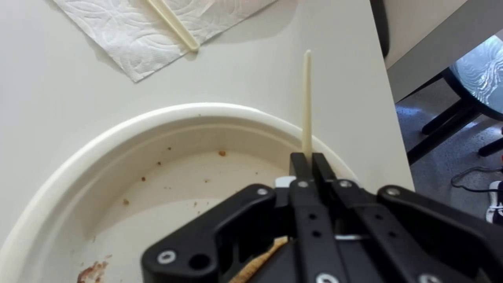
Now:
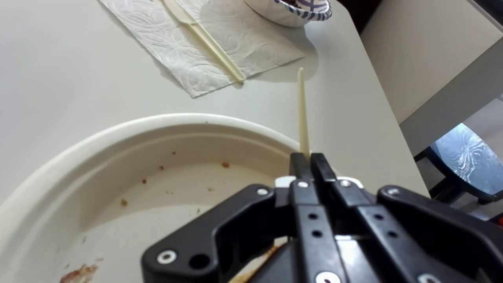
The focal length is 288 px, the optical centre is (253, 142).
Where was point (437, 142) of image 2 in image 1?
[458, 61]
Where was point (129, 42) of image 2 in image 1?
[55, 19]
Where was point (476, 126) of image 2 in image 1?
out of view
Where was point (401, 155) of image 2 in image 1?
[383, 115]
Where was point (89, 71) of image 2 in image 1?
[9, 69]
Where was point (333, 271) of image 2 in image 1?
on the gripper
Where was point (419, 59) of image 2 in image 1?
out of view
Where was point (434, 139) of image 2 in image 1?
[452, 60]
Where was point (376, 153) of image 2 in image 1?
[352, 117]
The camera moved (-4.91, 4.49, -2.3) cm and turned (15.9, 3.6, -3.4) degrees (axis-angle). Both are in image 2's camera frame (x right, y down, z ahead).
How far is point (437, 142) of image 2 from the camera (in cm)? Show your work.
Match in image 1: (458, 61)
Lens distortion: small
Without the rotation = (458, 61) rotated by (-15.9, -3.6, 3.4) degrees = (428, 155)
Disparity in y = 155 - 142 = 13 px
Pixels from centre = 155 - 142 = 13 px
Depth = (focal length * move down - pixels from centre * move ahead) / disparity = (288 * 4.49 - 13 * (-2.3)) / 13 = (1293.12 - (-29.9)) / 13 = 1323.02 / 13 = 101.8 cm
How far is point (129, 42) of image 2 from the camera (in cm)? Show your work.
Match in image 1: (55, 19)
Lens distortion: small
Without the rotation = (55, 19) rotated by (-15.9, -3.6, 3.4) degrees = (50, 91)
Disparity in x = 50 - 129 = -79 px
Pixels from centre = 50 - 253 = -203 px
Depth = (focal length * move right - pixels from centre * move ahead) / disparity = (288 * (-4.91) - (-203) * (-2.3)) / (-79) = (-1414.08 - 466.9) / (-79) = -1880.98 / (-79) = 23.8 cm
